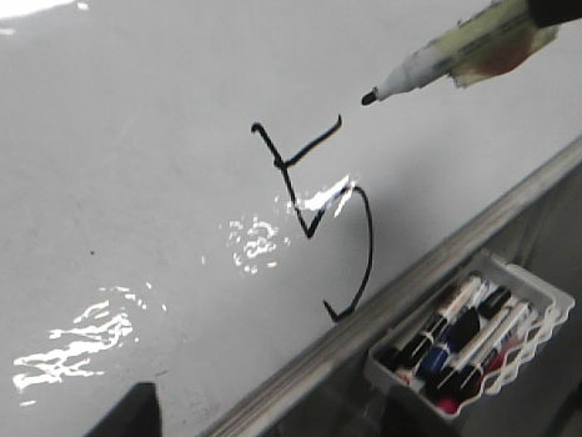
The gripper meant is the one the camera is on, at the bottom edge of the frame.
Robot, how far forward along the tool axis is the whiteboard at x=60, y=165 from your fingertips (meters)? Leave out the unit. 0.166
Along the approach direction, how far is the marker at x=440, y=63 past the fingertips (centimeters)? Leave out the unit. 17.7
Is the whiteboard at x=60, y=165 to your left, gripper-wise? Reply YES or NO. YES
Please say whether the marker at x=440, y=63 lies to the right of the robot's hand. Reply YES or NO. YES
